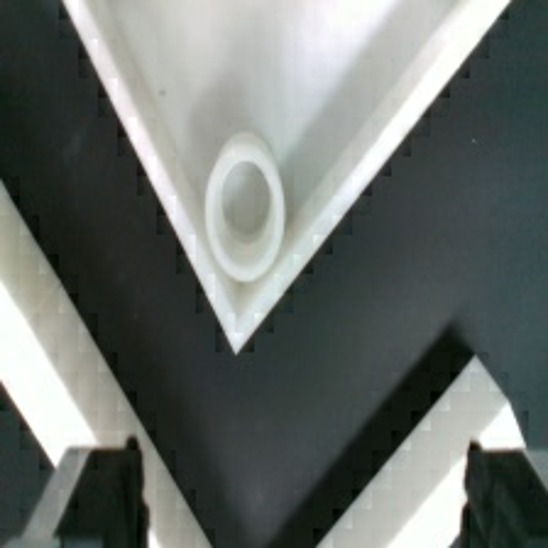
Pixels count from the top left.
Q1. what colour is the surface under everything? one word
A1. black

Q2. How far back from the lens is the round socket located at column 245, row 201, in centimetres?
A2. ~18.4 cm

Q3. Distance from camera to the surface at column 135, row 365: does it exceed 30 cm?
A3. No

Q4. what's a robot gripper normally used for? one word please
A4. grasping

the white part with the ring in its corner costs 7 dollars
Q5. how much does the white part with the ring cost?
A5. it costs 7 dollars.

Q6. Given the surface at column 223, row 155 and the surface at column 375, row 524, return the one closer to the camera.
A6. The surface at column 223, row 155

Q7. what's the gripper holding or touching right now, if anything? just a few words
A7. nothing that i can see

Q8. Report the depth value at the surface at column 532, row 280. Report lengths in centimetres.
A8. ~20.0 cm

